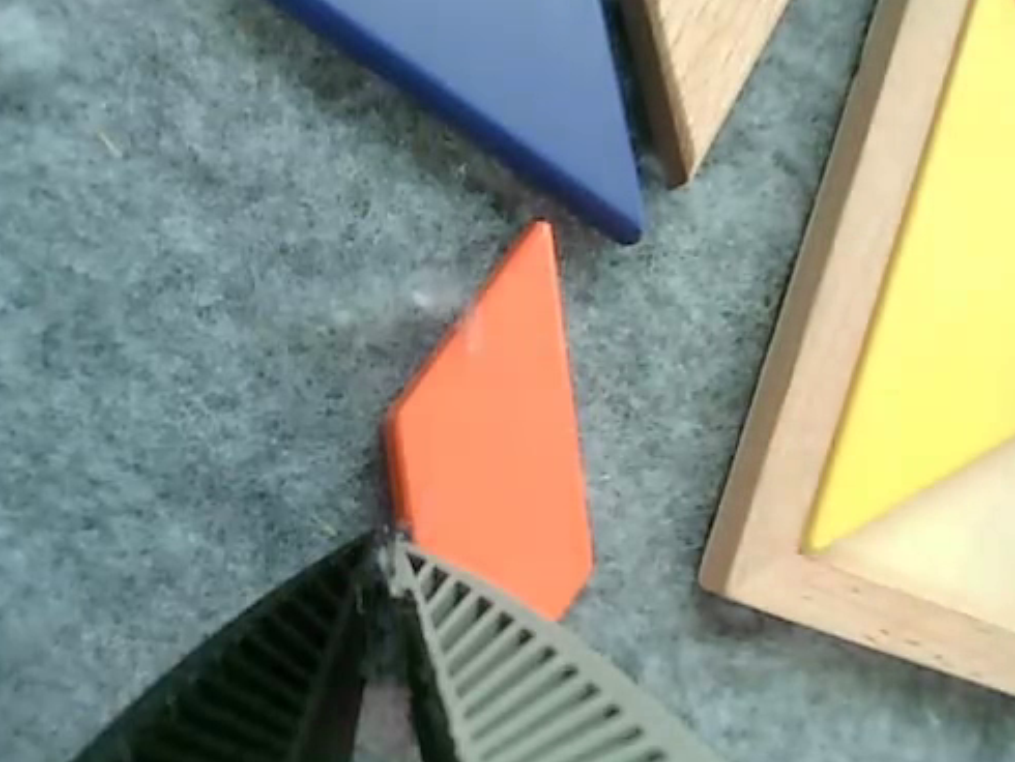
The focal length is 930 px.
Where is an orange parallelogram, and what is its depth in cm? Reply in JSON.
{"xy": [494, 433], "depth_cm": 12.2}
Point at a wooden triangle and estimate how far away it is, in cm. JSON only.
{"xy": [707, 19], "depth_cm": 12.6}
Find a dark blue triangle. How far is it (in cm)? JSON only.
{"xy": [469, 30], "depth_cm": 11.9}
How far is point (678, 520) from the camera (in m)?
0.14
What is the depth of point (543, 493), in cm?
12.4
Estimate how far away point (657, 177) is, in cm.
13.6
